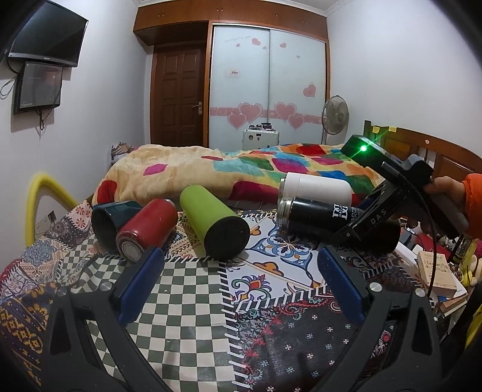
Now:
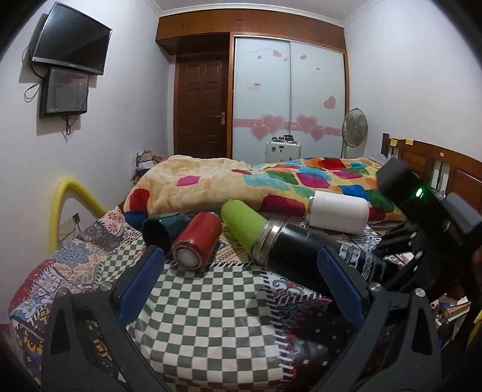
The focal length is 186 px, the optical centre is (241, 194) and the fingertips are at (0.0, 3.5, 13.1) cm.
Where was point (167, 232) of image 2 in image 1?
[113, 223]
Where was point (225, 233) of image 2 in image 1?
[184, 223]
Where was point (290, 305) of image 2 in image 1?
[252, 313]
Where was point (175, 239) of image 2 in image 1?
[119, 231]
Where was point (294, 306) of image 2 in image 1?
[257, 314]
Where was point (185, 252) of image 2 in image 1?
[128, 245]
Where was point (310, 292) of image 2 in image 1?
[280, 295]
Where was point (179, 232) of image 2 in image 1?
[125, 223]
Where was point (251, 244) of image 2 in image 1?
[204, 236]
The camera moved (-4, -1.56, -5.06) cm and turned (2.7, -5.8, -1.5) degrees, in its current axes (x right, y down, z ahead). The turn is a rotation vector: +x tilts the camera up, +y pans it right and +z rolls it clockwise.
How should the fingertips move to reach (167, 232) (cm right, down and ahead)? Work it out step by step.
Same point in image 1: (113, 223)
Lens distortion: too large to triangulate
Depth by eye ~ 28.3 cm
Right of the camera ~ -12.0 cm
Down from the camera ~ 6.4 cm
Offset = (right, down, depth) - fingertips = (-12.0, 6.4, 28.3) - (0.0, 3.5, 13.1) = (-12.0, 2.9, 15.2) cm
Would closing now pinch that exact spot? no
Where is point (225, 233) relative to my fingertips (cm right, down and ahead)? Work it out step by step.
Same point in image 1: (184, 223)
Lens distortion: too large to triangulate
Depth by eye ~ 38.9 cm
Right of the camera ~ -3.4 cm
Down from the camera ~ 8.3 cm
Offset = (right, down, depth) - fingertips = (-3.4, 8.3, 38.9) - (0.0, 3.5, 13.1) = (-3.4, 4.8, 25.8) cm
Would closing now pinch that exact spot? no
